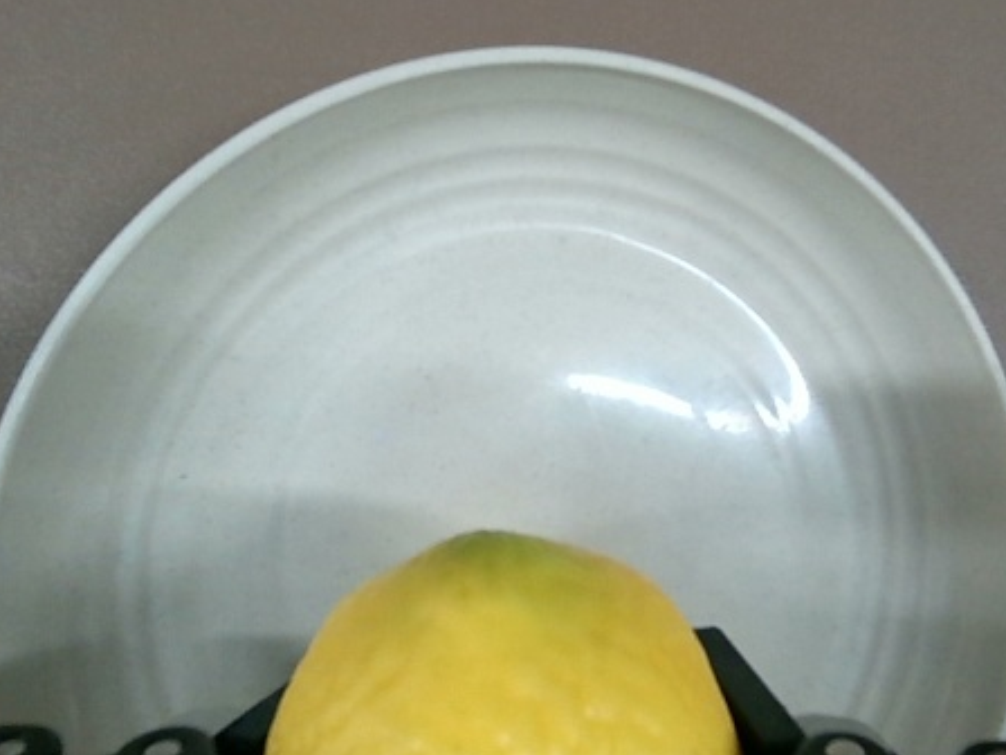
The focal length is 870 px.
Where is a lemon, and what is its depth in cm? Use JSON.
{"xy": [504, 713], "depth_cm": 10.0}
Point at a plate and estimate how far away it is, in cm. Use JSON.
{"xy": [573, 295], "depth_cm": 17.7}
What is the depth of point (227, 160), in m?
0.141
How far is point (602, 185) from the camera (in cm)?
17.4
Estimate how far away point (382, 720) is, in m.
0.102
